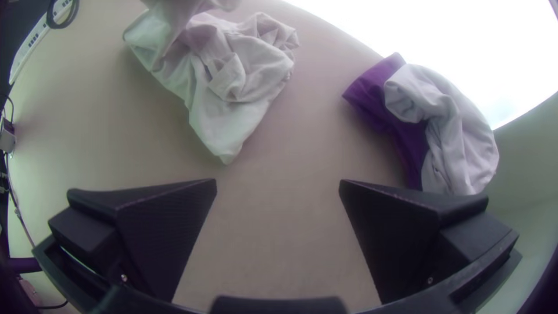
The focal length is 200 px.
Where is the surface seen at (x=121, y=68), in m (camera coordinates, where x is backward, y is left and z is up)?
(-0.247, 0.268, 0.111)

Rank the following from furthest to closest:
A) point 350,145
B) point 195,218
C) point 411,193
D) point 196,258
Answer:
point 350,145 → point 196,258 → point 195,218 → point 411,193

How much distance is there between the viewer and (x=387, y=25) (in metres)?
0.460

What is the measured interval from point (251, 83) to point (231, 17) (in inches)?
7.20

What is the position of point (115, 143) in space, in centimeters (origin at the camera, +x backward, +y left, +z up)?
(-21.0, 22.9, -1.4)

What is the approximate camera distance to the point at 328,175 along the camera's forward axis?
0.258 metres

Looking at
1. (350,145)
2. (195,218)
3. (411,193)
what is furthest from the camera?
(350,145)

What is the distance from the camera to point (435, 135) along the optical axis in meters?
0.222

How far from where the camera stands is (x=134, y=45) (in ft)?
0.822

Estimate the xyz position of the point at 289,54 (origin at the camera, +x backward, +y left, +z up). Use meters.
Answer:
(-0.287, -0.014, 0.120)

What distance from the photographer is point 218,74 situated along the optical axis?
0.230 meters

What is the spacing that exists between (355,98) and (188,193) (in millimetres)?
260

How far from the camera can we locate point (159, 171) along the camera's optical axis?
8.47 inches

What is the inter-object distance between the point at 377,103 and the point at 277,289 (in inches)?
11.30

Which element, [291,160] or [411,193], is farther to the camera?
[291,160]

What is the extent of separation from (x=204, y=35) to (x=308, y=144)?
0.206 metres

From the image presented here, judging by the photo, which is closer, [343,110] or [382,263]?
[382,263]

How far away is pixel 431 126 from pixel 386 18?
0.397 m

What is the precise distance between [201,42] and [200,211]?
229 mm

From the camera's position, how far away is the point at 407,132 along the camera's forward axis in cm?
24.5

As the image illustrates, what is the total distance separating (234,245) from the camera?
0.675ft

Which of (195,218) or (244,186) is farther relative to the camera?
(244,186)

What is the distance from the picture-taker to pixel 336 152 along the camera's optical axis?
272 millimetres
